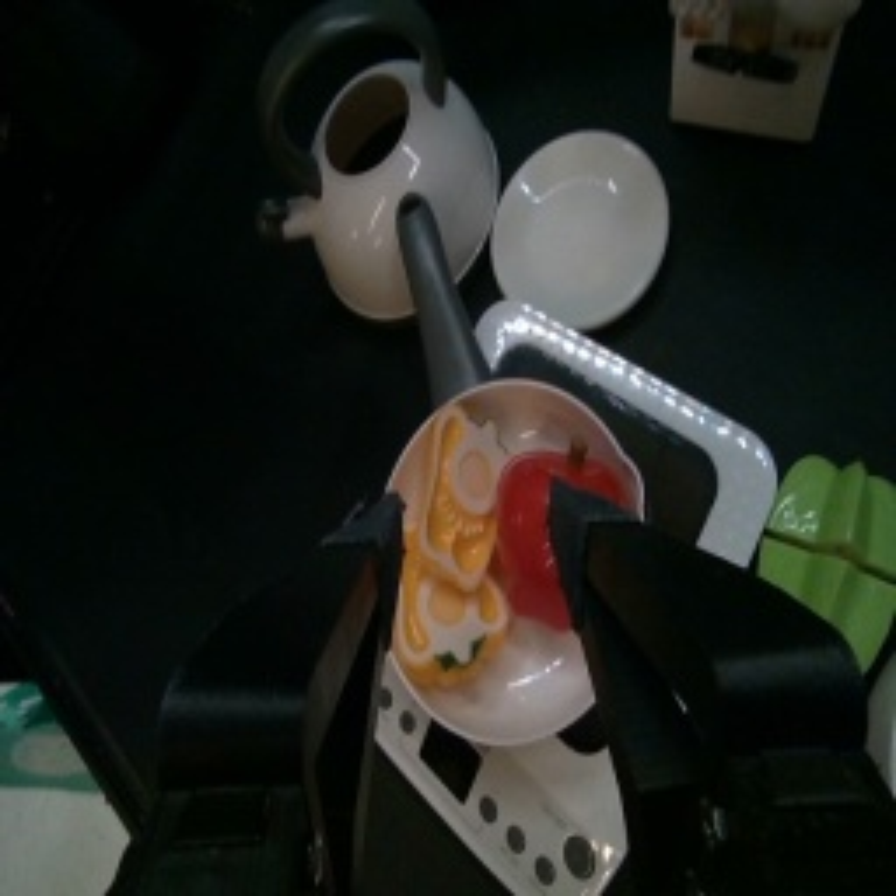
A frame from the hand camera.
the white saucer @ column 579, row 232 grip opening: 9.8 cm.
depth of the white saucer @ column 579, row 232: 32.2 cm.
